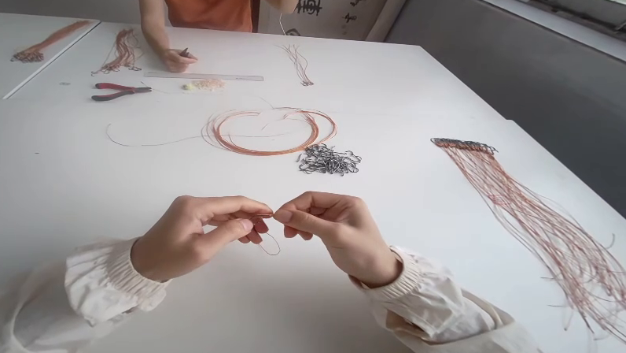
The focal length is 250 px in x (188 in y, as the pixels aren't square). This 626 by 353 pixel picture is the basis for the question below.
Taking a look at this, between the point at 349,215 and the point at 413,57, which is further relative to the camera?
the point at 413,57

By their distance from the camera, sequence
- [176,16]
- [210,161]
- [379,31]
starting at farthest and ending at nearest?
[379,31]
[176,16]
[210,161]

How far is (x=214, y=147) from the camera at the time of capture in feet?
1.471

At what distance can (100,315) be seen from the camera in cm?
16.1

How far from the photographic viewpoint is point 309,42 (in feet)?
2.841

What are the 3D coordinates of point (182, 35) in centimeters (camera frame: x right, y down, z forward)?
(-44.9, -64.2, 75.2)

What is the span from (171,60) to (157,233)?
60.2 centimetres

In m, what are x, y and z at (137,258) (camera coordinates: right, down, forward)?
(-0.141, 0.088, 0.183)

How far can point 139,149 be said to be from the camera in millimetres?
410

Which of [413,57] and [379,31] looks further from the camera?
[379,31]

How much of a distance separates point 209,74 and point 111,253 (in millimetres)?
626

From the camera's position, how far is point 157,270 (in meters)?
0.180

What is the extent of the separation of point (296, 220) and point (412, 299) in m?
0.130

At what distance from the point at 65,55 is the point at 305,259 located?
2.894ft

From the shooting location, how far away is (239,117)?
1.682 ft

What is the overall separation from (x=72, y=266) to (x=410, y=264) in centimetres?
28.2

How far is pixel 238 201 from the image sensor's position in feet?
0.717

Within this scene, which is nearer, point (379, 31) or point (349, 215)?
point (349, 215)

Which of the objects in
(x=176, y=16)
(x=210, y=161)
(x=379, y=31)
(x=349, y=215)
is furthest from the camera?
(x=379, y=31)

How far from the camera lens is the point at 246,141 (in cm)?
47.5

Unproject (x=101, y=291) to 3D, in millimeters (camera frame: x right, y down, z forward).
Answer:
(-158, 115, 168)

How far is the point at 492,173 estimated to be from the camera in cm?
58.5

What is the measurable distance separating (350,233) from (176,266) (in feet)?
0.471
